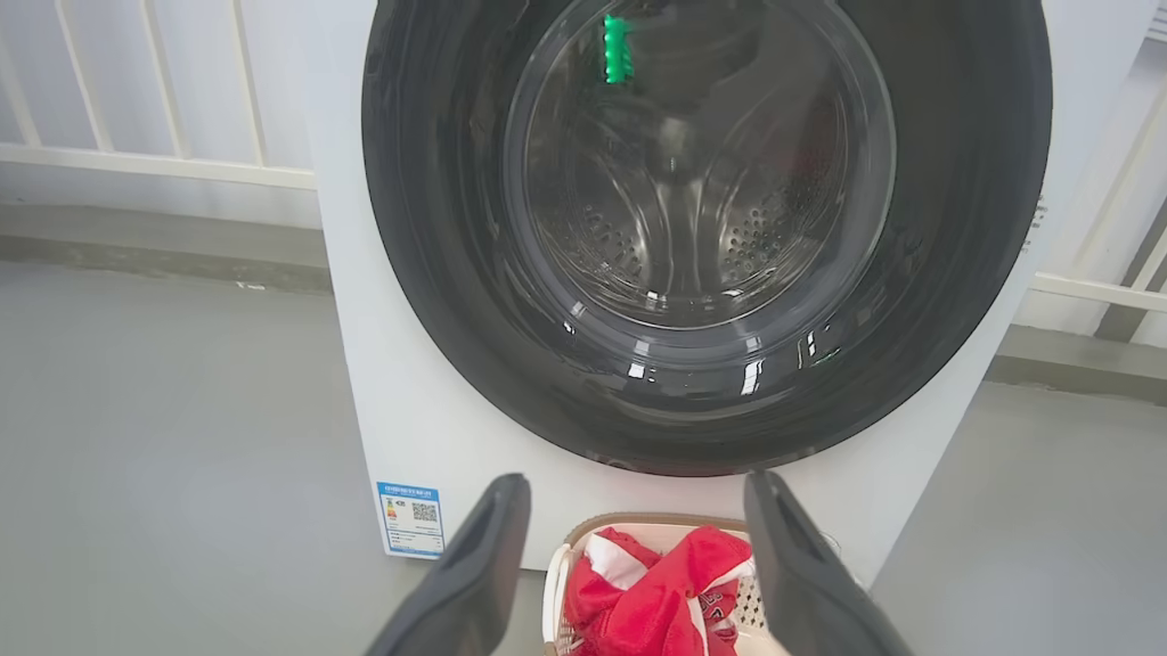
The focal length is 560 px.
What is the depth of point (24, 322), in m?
1.08
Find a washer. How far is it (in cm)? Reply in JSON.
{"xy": [684, 263], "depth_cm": 50.9}
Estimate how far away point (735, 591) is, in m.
0.58
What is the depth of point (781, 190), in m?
0.46
